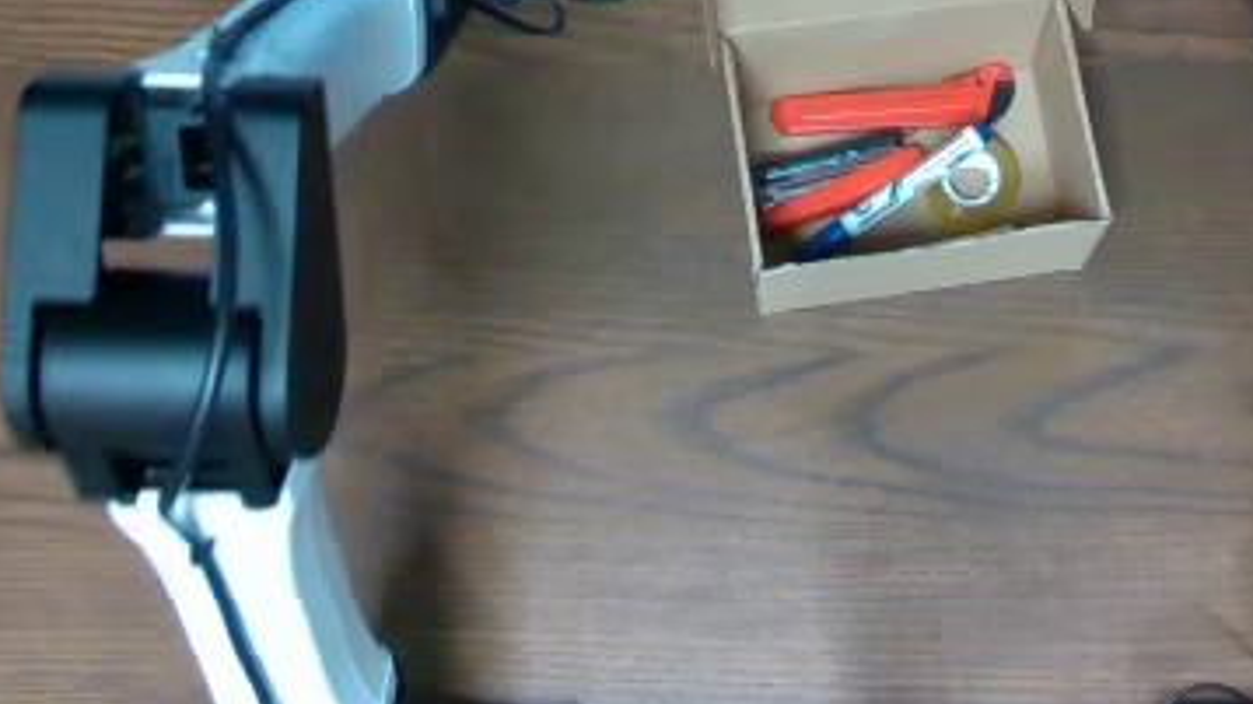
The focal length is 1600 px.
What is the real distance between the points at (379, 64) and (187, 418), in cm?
20.1
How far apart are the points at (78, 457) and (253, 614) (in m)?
0.101
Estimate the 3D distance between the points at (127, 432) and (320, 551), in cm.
13.2
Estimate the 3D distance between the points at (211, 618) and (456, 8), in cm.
29.4
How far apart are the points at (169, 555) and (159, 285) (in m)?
0.104
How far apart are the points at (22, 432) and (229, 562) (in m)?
0.087
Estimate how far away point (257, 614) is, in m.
0.582
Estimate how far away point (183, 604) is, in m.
0.579
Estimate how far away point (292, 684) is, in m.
0.612
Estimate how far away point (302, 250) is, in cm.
51.2
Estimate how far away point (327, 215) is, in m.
0.537
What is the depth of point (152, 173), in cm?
54.1
